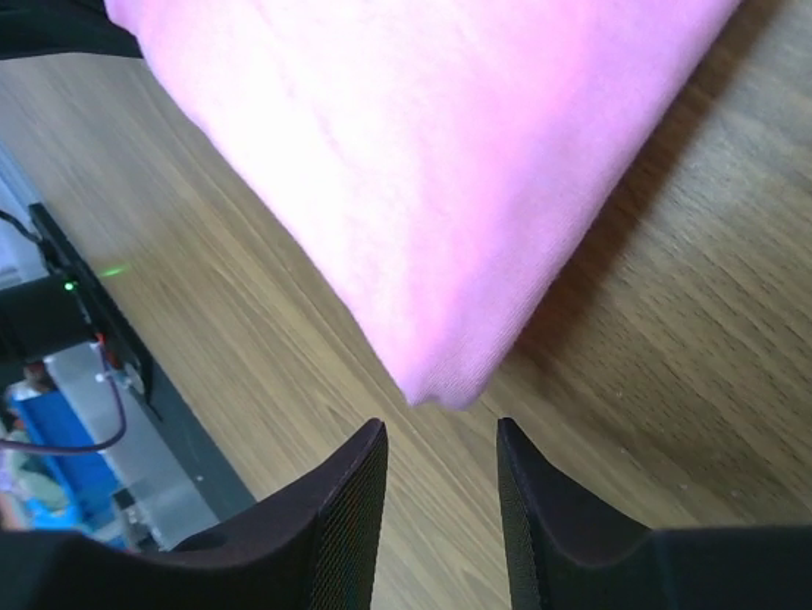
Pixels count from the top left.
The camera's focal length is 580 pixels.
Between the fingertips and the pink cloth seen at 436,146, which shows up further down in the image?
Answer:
The fingertips are further down in the image.
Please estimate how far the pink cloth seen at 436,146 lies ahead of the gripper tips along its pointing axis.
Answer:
Still 0.037 meters.
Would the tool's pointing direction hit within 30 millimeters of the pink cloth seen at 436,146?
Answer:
No
